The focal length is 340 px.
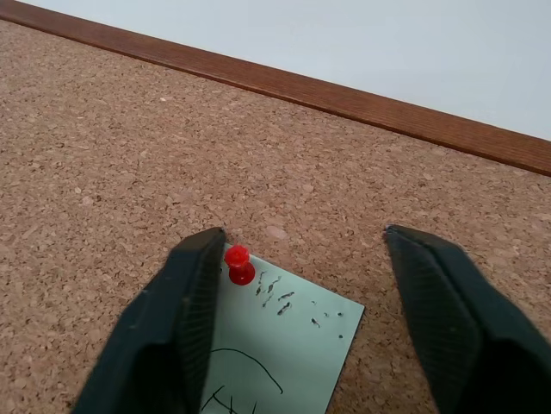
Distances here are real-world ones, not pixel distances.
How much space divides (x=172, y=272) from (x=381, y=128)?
0.10 meters

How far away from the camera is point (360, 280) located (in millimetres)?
98

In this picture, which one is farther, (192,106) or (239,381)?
(192,106)

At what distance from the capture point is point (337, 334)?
0.09 metres

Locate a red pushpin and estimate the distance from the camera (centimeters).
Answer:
(238,263), 9.1 centimeters

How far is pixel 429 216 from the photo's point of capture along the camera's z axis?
0.11 metres

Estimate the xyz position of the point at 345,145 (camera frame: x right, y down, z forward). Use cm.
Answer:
(2.9, -2.4, 13.1)

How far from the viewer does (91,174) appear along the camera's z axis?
12.3cm

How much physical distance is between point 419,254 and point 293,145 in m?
0.07

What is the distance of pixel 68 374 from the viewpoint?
84mm

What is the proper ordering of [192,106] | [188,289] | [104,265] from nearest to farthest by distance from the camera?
[188,289] < [104,265] < [192,106]

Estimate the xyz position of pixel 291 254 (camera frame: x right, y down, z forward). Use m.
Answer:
(0.006, 0.014, 0.103)

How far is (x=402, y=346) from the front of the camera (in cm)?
8.7

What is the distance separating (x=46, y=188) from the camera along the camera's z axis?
4.70 inches

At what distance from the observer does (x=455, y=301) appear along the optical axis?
0.224ft

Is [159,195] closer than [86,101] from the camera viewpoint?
Yes

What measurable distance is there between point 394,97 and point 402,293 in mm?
103

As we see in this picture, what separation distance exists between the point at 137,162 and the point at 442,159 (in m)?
0.11
